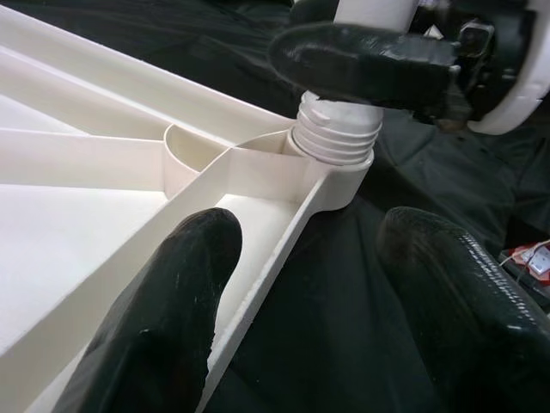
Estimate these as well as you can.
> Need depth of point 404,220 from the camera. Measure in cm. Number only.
8.9
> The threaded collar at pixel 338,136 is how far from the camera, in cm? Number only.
18.5
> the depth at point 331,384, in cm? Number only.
14.8
